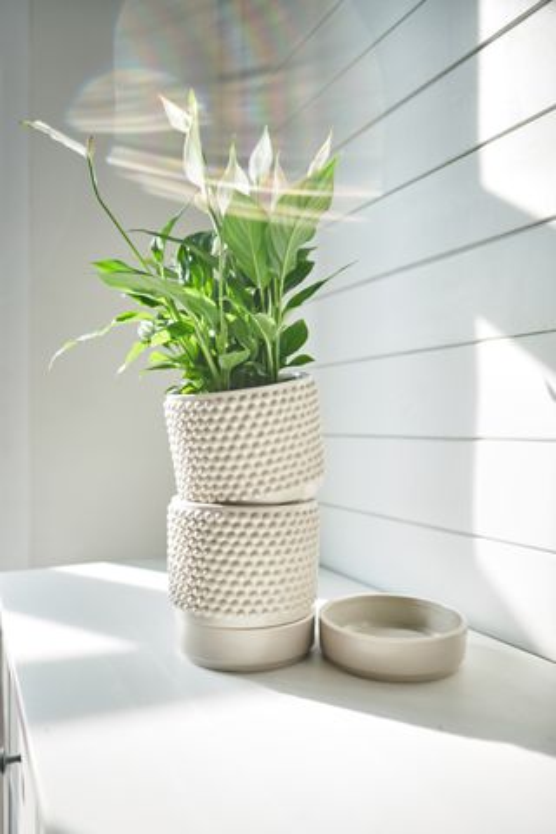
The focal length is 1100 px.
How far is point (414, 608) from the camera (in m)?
1.136
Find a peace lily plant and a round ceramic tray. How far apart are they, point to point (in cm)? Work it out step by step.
Peace lily plant: at (219, 268), depth ≈ 104.3 cm
Round ceramic tray: at (393, 636), depth ≈ 110.0 cm
Difference in the image plane ≈ 39.9 cm
Depth difference = 110.0 − 104.3 = 5.7 cm
Total distance = √(difference in the image plane² + depth difference²) = √(39.9² + 5.7²) = 40.3 cm
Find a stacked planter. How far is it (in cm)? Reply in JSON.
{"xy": [245, 523], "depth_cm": 103.9}
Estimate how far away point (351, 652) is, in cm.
103.5
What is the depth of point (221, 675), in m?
1.045
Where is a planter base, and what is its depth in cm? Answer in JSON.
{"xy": [244, 645], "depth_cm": 104.5}
